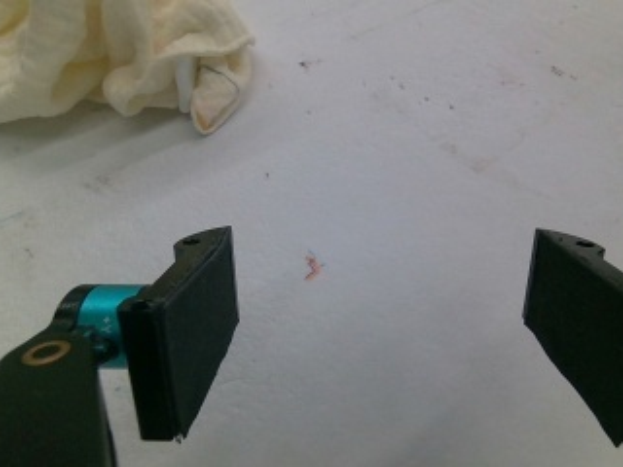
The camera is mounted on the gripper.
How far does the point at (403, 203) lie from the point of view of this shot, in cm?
18.4cm
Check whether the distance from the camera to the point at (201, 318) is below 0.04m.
nope
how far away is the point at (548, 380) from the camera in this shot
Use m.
0.136m
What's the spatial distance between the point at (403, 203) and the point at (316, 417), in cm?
9.5cm
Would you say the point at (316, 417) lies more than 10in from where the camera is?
nope
